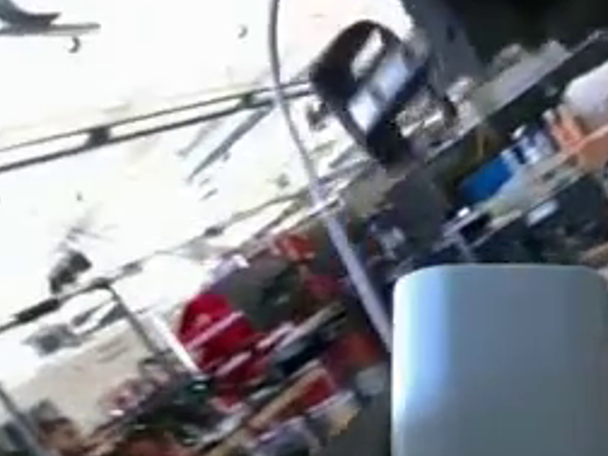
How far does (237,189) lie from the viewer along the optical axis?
505.9 cm

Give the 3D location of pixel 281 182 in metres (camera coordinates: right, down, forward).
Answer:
(-0.125, -0.281, 5.107)

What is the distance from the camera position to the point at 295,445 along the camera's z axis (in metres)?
3.769

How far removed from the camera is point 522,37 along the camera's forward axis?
240 millimetres

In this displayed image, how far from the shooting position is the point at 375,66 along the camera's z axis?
0.297 metres

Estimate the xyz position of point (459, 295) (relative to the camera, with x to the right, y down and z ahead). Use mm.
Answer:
(18, 8, 87)

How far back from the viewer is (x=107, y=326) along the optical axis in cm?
474.8

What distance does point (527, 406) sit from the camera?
0.080m

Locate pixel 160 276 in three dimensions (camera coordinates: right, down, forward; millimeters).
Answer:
(-838, 300, 4878)

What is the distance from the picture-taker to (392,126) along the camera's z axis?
304 millimetres

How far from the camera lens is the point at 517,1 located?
23.1 cm

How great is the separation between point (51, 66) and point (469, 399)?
13.015ft

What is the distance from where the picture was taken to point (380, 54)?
29.5cm
